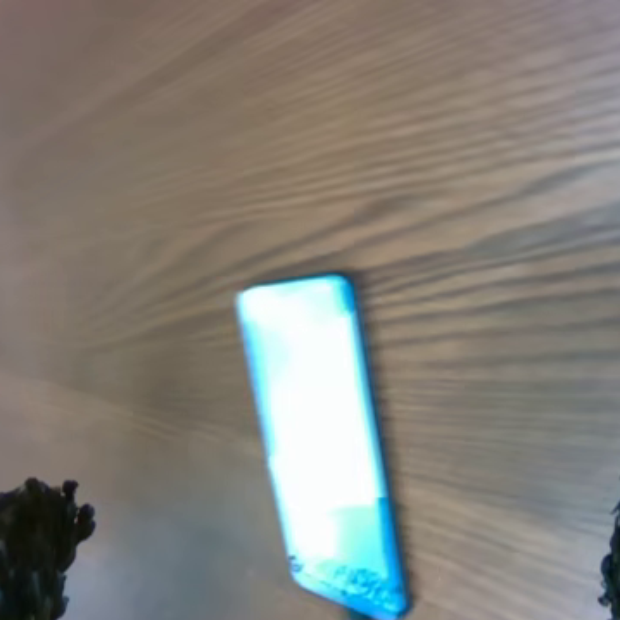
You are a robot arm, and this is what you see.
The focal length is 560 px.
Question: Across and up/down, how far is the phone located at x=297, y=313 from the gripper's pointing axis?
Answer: left 0.024 meters, then down 0.037 meters

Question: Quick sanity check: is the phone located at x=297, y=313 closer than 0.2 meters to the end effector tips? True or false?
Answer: true

